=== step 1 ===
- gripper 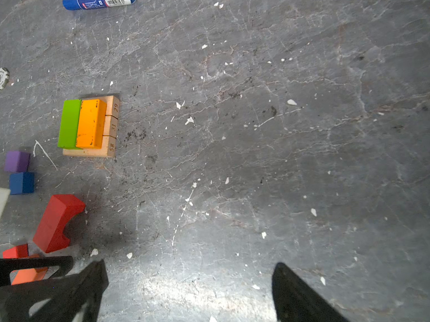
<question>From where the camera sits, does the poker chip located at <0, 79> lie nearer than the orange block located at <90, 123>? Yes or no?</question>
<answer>no</answer>
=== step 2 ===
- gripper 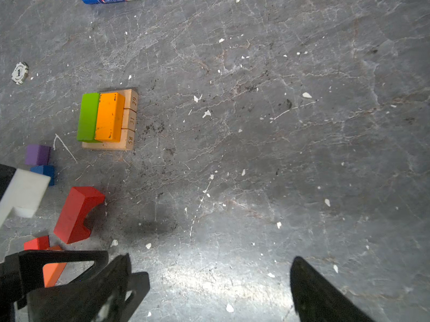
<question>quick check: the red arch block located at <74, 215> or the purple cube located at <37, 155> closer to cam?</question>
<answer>The red arch block is nearer the lens.</answer>
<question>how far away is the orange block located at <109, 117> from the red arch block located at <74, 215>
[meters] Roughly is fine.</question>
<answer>My estimate is 0.12 meters.</answer>
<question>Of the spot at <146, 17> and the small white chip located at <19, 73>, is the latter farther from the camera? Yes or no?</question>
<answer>yes</answer>
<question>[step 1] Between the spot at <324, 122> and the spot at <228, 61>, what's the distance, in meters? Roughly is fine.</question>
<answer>The distance is about 0.12 meters.</answer>
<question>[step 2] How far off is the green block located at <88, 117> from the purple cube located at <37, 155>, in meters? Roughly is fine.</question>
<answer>I'd say 0.12 meters.</answer>
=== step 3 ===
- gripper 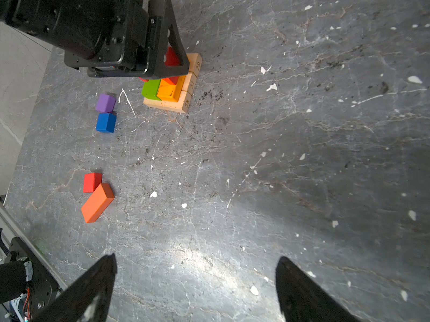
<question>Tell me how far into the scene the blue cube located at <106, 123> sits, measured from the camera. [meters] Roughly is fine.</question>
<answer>The depth is 0.29 meters.</answer>
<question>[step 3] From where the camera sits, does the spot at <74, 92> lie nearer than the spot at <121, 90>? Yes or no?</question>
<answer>no</answer>
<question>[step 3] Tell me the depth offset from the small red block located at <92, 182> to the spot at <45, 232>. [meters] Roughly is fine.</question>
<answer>My estimate is 0.05 meters.</answer>
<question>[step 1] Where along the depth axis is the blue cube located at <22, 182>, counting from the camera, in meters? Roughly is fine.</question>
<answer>The depth is 0.24 meters.</answer>
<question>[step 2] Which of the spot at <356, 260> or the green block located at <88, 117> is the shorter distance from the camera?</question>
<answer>The spot at <356, 260> is nearer the lens.</answer>
